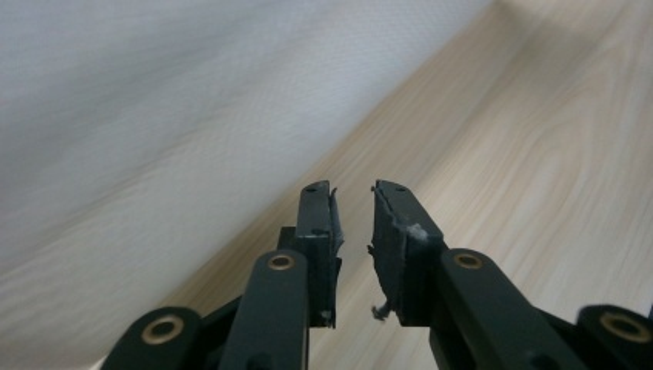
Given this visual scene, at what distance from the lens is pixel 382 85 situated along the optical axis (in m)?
0.19

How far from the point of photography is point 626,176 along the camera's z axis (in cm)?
17.4

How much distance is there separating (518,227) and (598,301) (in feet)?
0.14

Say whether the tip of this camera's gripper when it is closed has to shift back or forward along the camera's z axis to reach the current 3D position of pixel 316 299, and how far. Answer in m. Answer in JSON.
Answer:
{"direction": "back", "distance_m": 0.038}

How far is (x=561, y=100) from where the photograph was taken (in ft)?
0.63

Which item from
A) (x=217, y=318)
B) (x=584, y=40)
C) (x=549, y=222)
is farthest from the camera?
(x=584, y=40)

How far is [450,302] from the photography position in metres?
0.06

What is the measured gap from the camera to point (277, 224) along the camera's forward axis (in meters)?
0.15

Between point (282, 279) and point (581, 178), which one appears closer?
point (282, 279)

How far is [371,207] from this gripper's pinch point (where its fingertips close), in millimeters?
47

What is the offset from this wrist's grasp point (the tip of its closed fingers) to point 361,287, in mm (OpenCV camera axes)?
(5, 36, 29)

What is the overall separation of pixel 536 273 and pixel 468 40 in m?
0.14

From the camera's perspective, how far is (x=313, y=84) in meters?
0.19

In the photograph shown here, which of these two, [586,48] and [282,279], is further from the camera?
[586,48]

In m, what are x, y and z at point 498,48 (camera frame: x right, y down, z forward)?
(0.105, -0.083, 0.203)

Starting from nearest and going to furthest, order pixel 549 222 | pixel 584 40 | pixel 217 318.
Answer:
pixel 217 318 → pixel 549 222 → pixel 584 40

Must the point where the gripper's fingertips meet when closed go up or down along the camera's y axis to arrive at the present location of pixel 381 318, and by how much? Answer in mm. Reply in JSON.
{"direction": "down", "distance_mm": 46}

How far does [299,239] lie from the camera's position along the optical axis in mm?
76

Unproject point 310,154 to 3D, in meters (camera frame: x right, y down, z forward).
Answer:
(-0.008, -0.015, 0.171)

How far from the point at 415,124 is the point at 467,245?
69 mm

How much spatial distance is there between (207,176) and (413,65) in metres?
0.13

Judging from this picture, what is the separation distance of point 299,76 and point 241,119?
4.2 cm

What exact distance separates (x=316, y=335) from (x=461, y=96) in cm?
14.7

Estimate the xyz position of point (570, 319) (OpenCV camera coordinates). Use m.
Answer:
(0.103, 0.057, 0.140)

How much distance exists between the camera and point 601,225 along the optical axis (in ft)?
0.53

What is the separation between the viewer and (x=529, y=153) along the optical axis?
177 mm

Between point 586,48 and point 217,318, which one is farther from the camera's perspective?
point 586,48
